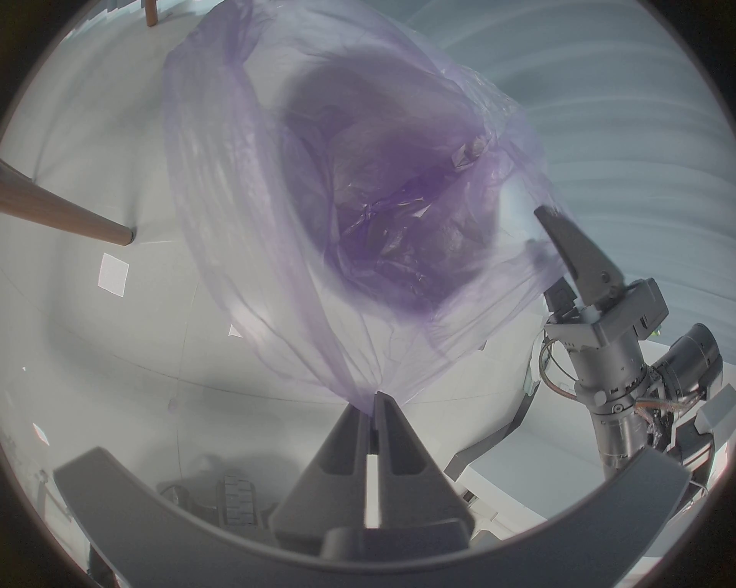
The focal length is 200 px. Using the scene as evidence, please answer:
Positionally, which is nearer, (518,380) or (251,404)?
(251,404)

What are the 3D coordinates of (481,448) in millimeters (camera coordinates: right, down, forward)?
(676, 912, 888)

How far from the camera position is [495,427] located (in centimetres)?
108.2

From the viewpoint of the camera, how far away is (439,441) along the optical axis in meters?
0.689

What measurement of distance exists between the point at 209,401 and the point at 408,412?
20.76 inches

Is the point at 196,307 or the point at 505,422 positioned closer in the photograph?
the point at 196,307

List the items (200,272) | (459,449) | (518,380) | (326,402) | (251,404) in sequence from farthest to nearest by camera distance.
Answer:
(518,380)
(459,449)
(326,402)
(251,404)
(200,272)

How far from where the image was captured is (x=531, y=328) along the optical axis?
41.73 inches

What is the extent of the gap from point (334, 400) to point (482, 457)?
1.050 meters

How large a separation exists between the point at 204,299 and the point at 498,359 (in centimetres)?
110.9

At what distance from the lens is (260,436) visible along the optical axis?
0.333m

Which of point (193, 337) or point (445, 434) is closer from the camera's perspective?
point (193, 337)

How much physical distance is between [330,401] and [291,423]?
100 millimetres

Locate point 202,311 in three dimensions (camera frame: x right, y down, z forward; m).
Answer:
(-0.260, 0.025, 0.258)

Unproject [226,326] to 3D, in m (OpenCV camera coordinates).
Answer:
(-0.231, 0.052, 0.282)

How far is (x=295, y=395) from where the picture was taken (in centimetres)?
36.4

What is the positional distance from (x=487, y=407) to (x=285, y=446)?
1.033m

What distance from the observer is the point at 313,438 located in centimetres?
40.0

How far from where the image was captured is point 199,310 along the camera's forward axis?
10.06 inches

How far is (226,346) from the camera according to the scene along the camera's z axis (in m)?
0.285

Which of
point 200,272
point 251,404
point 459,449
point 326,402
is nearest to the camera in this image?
point 200,272

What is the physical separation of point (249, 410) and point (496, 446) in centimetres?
143.0

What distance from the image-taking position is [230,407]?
0.973 feet
